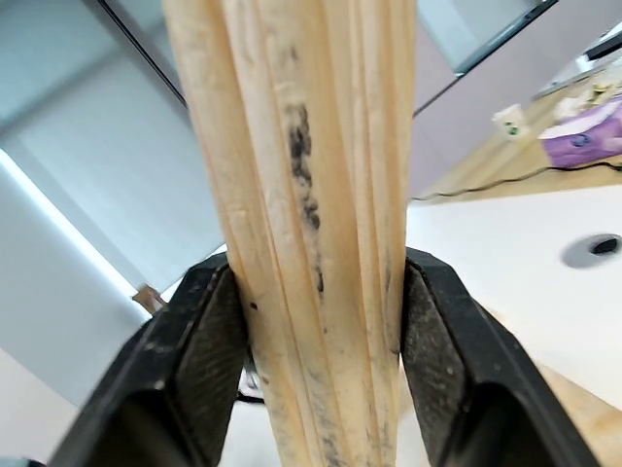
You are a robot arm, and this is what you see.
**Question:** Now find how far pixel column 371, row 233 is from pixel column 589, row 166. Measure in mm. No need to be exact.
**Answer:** It's about 652 millimeters.

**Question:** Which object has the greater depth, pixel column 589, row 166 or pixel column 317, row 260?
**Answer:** Pixel column 589, row 166.

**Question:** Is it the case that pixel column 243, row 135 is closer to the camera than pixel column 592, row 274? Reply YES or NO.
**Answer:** YES.

